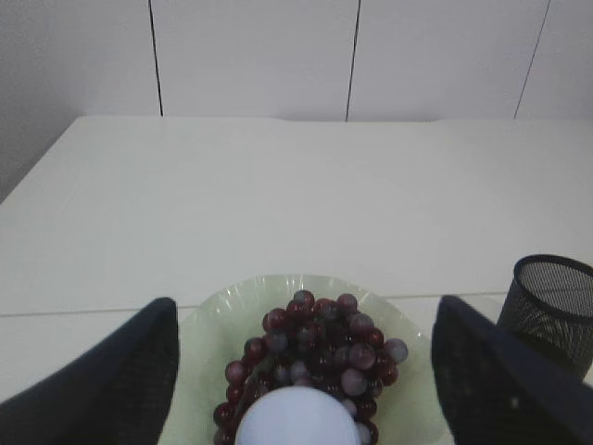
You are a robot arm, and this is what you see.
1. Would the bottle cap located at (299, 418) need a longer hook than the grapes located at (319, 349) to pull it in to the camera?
no
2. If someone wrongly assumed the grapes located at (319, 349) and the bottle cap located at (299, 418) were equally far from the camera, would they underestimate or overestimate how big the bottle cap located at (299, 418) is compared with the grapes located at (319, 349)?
overestimate
